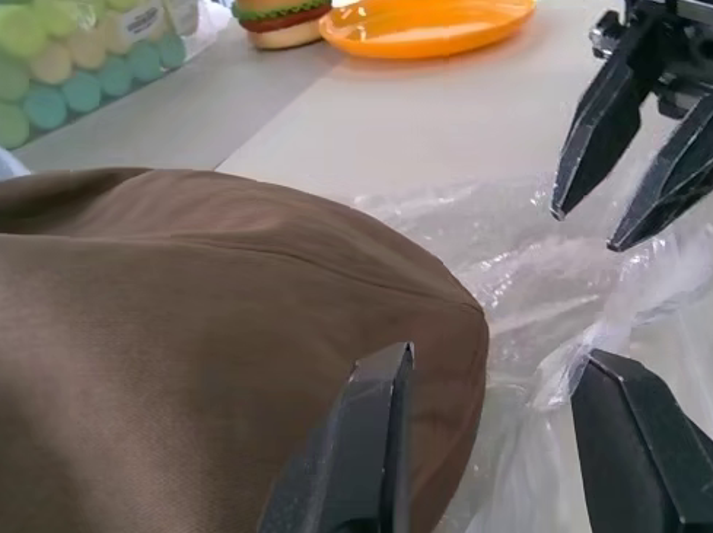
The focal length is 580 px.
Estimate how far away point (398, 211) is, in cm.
26.4
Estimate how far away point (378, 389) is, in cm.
7.7
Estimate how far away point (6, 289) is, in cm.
10.3
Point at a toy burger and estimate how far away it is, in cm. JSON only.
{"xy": [279, 15], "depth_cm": 51.0}
